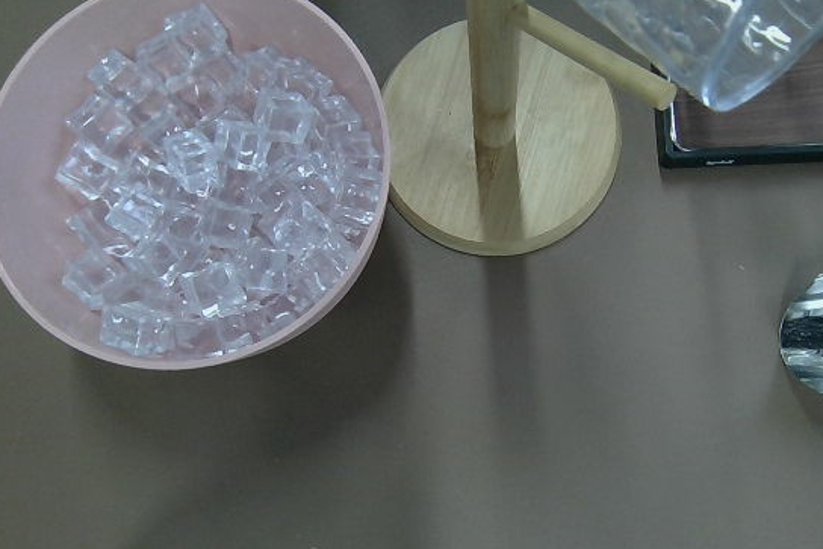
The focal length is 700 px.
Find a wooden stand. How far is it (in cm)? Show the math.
Pixel: (504, 126)
Edge pixels: (404, 59), (603, 197)
Apparent size = √((603 − 404)² + (197 − 59)²) = 242 px
Real size ≈ 14.9 cm
Depth = focal length × real size / apparent size = 700 × 14.9 / 242 = 43.1 cm
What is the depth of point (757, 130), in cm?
42.3
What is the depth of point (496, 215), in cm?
41.6
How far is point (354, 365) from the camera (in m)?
0.416
